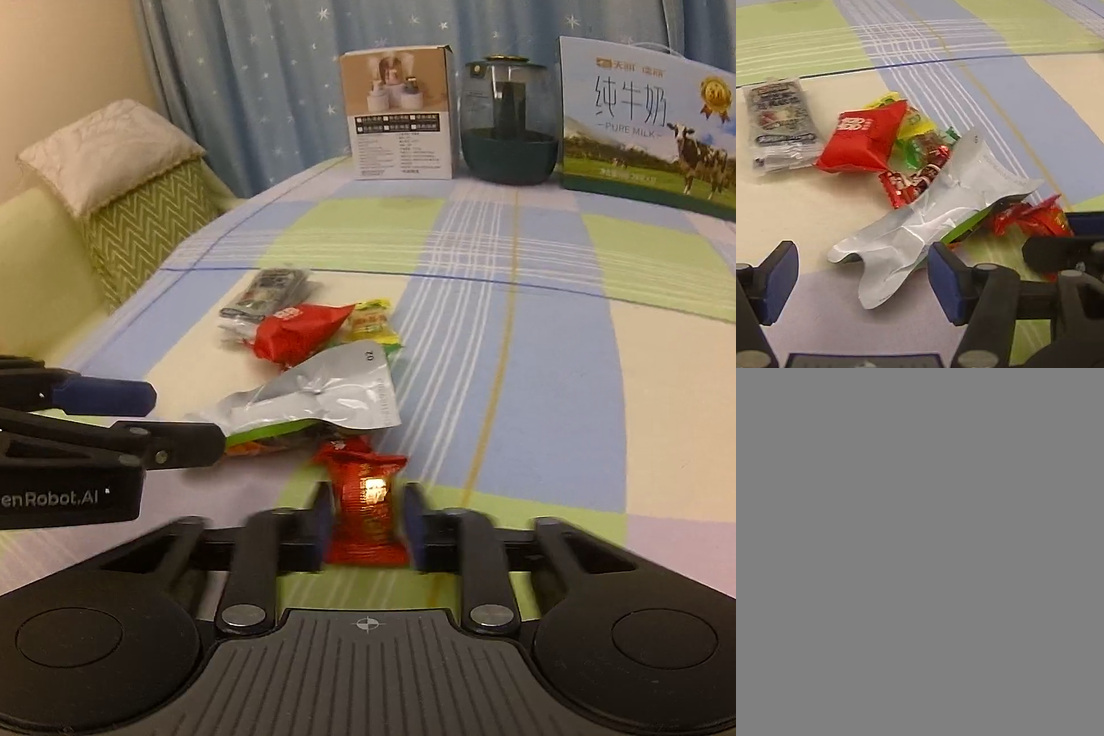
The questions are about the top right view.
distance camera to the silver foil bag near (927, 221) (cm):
18.2
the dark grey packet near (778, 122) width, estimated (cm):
4.1
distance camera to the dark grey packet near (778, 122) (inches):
9.5
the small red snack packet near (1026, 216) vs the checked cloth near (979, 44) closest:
small red snack packet
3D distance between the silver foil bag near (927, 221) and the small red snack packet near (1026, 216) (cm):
5.5
